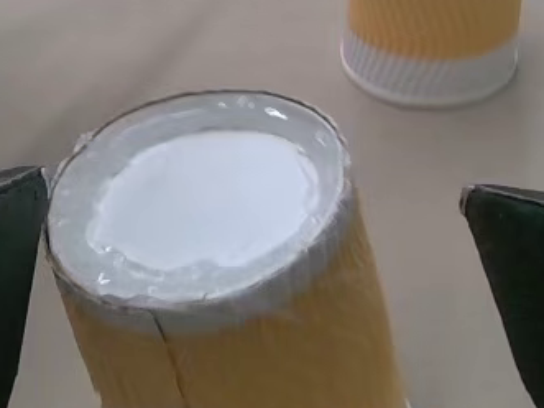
Pixel (295, 245) is at a depth of 95 mm.
The vector from pixel (97, 224) to pixel (142, 308) has a length of 19 mm.
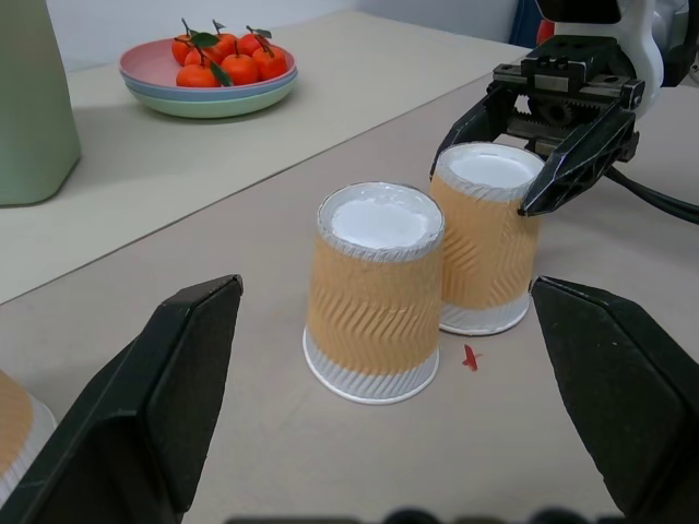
Pixel (682, 452) is at a depth of 60 mm.
The vector from pixel (197, 210) to pixel (209, 245) has a length of 48 mm.
